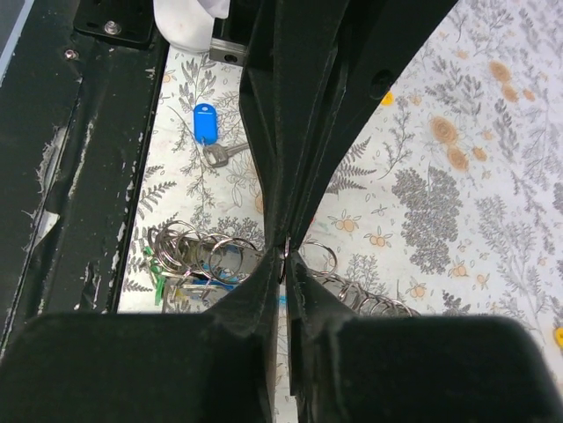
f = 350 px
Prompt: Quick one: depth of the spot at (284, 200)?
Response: 13.6 centimeters.

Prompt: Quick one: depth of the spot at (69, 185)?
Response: 28.2 centimeters.

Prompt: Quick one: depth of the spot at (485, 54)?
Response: 51.3 centimeters.

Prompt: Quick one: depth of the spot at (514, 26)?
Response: 56.5 centimeters.

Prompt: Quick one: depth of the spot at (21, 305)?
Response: 24.2 centimeters.

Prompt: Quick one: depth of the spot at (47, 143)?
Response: 28.6 centimeters.

